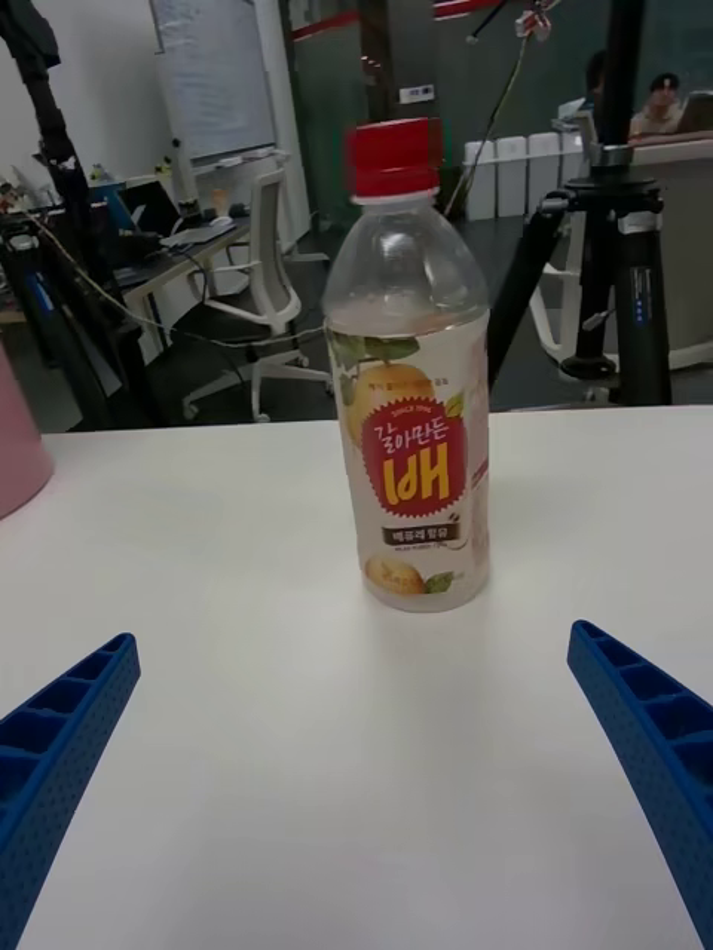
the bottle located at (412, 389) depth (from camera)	22.8 cm
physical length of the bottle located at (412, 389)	20.6 cm
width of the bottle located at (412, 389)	6.4 cm
